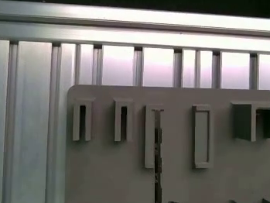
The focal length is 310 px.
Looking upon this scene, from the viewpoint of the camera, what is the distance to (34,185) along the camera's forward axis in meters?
0.290

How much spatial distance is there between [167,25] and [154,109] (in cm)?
8.5

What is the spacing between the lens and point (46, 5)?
0.291 metres

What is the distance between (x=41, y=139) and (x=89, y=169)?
0.053m

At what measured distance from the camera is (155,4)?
1.131 m

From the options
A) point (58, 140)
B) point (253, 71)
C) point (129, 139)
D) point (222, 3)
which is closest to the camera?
point (129, 139)

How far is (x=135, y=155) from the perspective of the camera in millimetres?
293

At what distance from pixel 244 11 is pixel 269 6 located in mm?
106

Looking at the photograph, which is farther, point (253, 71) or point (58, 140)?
point (253, 71)

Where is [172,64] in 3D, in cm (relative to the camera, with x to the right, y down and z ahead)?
(3.7, -3.6, 30.3)

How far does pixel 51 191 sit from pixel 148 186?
92mm

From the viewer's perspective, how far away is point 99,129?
0.290m

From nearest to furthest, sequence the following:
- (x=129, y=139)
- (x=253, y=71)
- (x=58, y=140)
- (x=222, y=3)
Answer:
(x=129, y=139) → (x=58, y=140) → (x=253, y=71) → (x=222, y=3)

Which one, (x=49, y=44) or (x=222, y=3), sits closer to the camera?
(x=49, y=44)

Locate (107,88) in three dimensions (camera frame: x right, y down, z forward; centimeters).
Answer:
(-2.6, -1.2, 29.1)

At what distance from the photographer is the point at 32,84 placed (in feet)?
0.951

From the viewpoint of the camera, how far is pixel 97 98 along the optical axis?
290 mm

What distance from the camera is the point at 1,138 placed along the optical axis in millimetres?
287

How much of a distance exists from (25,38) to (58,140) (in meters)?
0.102

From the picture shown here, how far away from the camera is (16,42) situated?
291 millimetres

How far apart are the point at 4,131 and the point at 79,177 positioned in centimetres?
8.2

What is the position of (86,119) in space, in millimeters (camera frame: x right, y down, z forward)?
(-42, 16, 265)
